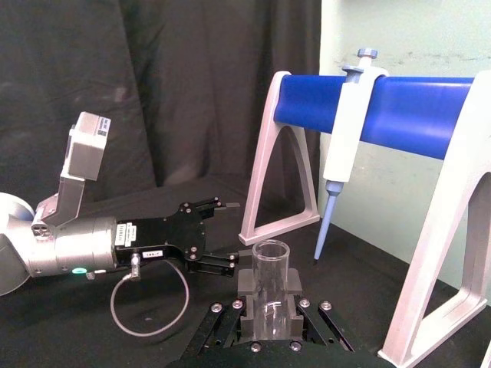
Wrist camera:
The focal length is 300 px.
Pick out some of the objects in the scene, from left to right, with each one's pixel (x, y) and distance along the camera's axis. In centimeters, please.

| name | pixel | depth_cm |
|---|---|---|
| black curtain | [182, 85] | 73.8 |
| blue and white rack | [448, 119] | 25.9 |

